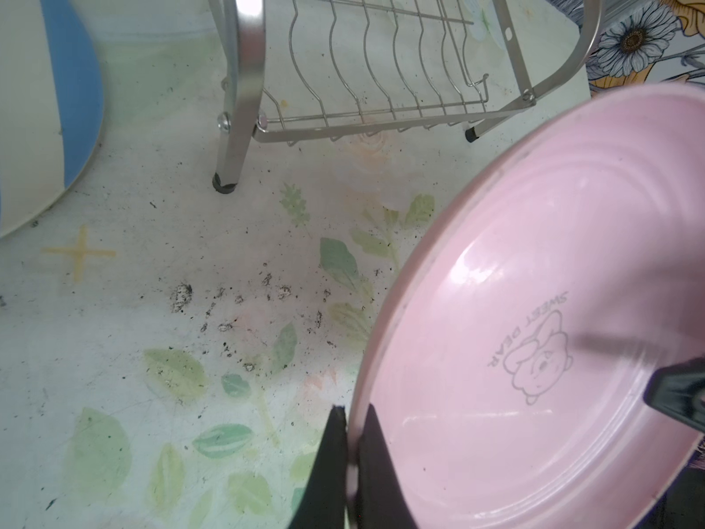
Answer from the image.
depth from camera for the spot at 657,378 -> Approx. 11.9cm
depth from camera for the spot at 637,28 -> Approx. 60.2cm
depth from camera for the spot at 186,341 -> Approx. 20.0cm
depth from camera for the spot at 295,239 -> Approx. 24.7cm
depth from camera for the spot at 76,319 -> Approx. 17.4cm
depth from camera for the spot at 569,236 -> Approx. 11.2cm
